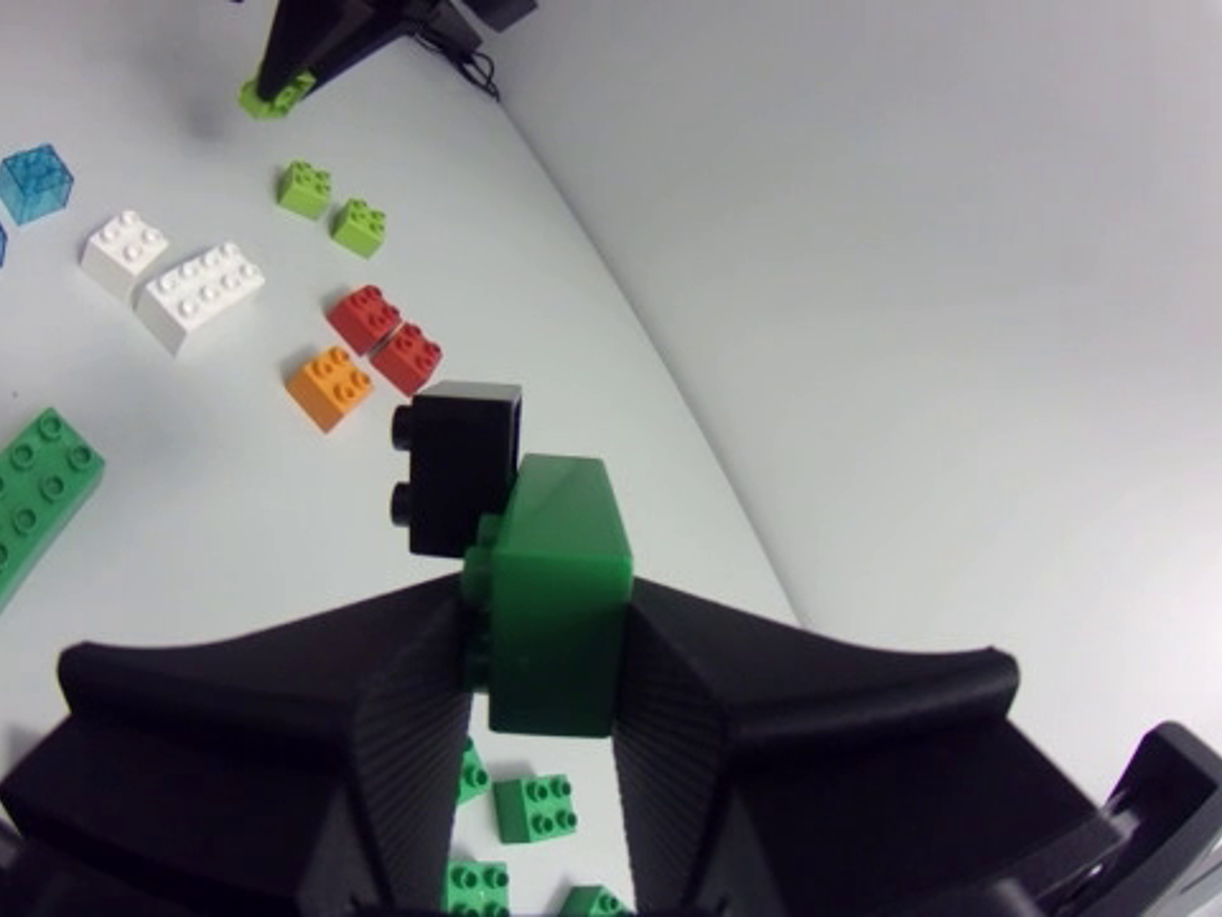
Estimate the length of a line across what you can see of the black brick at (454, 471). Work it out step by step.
Actual span ≈ 2.0 cm
Endpoints: (411, 471), (515, 471)
Span in the image = 515 − 411 = 104 px
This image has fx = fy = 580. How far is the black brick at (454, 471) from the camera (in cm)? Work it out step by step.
Depth = focal length × actual span / span in the image = 580 × 2.0 / 104 = 11.2 cm
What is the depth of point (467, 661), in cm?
8.4
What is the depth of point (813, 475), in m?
0.67
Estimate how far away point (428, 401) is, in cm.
10.4
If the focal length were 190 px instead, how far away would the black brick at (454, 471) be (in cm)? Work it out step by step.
Depth = focal length × actual span / span in the image = 190 × 2.0 / 104 = 3.7 cm
